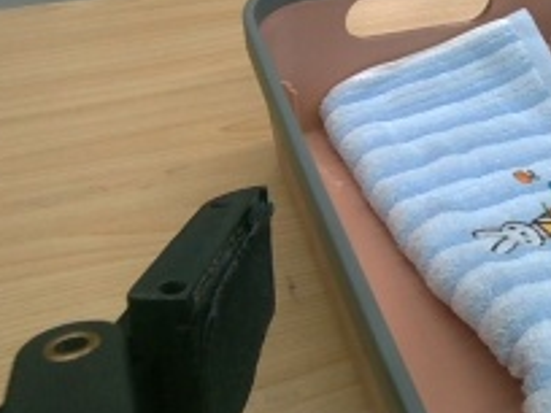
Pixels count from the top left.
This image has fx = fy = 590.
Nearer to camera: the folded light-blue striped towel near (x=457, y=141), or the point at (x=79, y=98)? folded light-blue striped towel near (x=457, y=141)
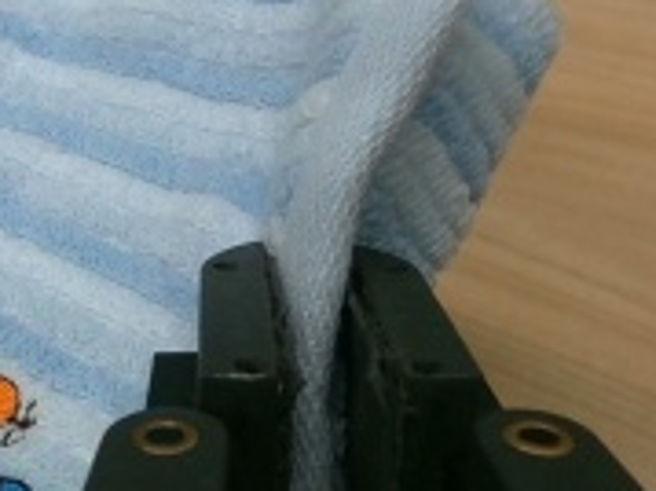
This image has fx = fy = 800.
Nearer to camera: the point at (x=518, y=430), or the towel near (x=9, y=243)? point at (x=518, y=430)
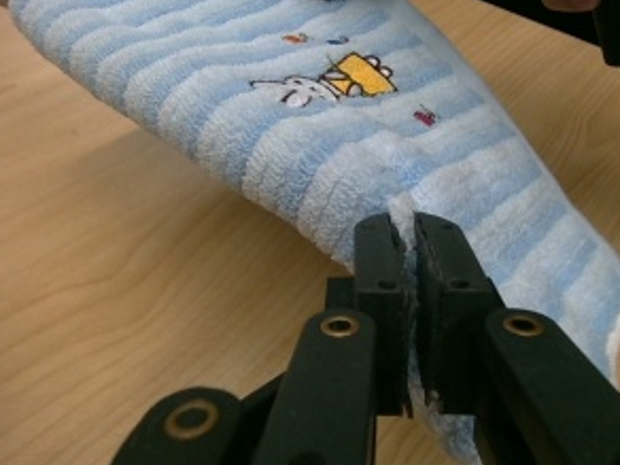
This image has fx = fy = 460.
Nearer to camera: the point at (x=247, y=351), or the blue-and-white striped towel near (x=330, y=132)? blue-and-white striped towel near (x=330, y=132)
